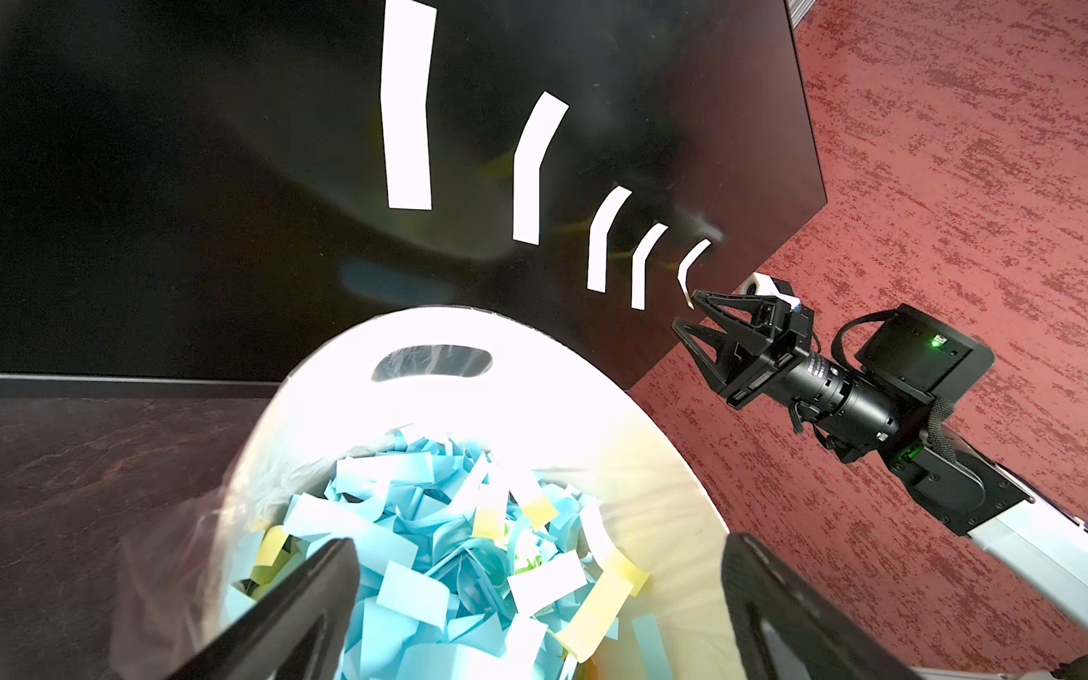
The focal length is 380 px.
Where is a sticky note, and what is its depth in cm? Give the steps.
Pixel: (409, 593)
Opposite edges: (383, 582), (446, 606)
Apparent span = sqrt((446 - 383)**2 + (606 - 582)**2) = 67 px
Real span ~ 3.3 cm
Distance = focal length * real span / apparent span = 380 * 3.3 / 67 = 18.7 cm
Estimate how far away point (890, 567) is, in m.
0.623
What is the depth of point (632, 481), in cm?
29.1
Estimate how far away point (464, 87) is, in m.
0.175
